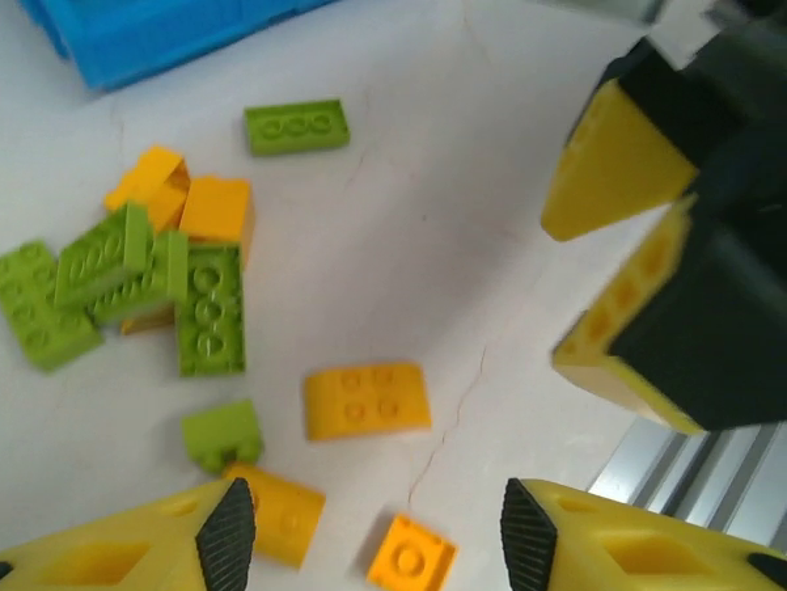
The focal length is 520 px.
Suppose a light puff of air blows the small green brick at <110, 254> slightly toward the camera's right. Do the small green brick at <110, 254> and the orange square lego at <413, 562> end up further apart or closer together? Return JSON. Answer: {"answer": "closer together"}
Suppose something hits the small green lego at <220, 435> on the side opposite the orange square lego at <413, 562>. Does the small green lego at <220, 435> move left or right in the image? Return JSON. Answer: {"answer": "right"}
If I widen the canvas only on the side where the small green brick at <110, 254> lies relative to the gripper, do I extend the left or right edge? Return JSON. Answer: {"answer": "left"}
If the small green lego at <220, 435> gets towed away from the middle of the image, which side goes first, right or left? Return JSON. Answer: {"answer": "left"}
